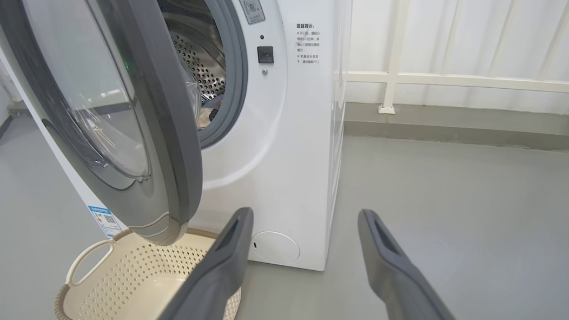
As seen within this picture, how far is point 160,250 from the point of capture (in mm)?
578

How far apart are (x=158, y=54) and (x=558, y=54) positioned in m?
1.359

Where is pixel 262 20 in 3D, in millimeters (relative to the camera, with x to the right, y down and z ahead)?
(-29, -180, 351)

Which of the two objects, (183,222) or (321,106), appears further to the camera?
(321,106)

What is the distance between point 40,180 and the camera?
100.7 centimetres

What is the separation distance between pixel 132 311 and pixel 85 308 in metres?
0.103

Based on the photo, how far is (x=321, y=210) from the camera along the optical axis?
1.543 feet

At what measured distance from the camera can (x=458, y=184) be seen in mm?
808

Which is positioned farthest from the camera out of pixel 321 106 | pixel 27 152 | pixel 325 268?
pixel 27 152

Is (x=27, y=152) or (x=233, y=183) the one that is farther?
(x=27, y=152)

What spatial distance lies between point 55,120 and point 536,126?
1456mm

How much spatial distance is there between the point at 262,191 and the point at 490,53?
3.482ft

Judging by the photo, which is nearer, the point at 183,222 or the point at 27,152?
the point at 183,222

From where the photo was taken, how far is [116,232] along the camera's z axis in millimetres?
665

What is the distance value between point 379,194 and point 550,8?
2.941ft

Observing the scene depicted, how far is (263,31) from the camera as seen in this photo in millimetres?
358

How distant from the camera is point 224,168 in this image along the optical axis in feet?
1.624

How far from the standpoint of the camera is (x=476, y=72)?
3.324 feet

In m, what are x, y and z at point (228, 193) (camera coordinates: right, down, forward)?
(-0.105, 0.063, 0.502)

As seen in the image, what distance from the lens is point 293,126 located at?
1.310 ft

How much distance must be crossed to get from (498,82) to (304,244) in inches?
40.43

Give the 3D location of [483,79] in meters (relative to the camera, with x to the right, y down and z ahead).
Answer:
(0.774, -0.312, 0.997)

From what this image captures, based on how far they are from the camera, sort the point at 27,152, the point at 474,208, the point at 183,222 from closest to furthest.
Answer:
the point at 183,222 → the point at 474,208 → the point at 27,152
